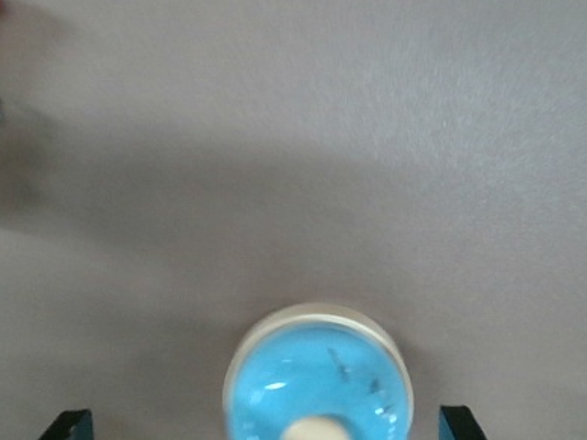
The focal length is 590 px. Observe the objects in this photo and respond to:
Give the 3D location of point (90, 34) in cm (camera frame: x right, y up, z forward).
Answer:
(-6.9, 6.4, 19.9)

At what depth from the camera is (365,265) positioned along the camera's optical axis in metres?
0.205

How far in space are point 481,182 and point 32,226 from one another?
0.158 m

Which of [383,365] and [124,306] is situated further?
[124,306]

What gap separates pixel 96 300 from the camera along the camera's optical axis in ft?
0.694

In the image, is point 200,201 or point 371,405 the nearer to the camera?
point 371,405

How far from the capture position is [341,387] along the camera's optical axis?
0.581 feet

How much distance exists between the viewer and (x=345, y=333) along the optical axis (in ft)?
0.626

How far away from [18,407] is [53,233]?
6.7cm

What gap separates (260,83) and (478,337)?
0.384 feet

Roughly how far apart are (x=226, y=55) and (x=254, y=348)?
99 mm

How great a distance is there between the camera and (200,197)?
20.5 cm

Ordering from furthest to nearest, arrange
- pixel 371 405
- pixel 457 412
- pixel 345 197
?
pixel 345 197 → pixel 371 405 → pixel 457 412

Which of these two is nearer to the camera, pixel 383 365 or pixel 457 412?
pixel 457 412

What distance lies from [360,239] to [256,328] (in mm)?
48

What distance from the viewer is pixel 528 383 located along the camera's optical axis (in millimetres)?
208

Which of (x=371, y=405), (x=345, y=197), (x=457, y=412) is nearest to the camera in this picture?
(x=457, y=412)

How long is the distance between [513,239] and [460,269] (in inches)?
0.82

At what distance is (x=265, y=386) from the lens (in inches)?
7.18

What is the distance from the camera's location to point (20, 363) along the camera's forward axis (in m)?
0.216

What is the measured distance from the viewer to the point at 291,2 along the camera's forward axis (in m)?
0.194

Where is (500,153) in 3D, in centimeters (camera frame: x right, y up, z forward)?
(7.0, 2.3, 19.8)

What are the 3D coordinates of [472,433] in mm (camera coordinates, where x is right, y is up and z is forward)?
(40, -48, 132)
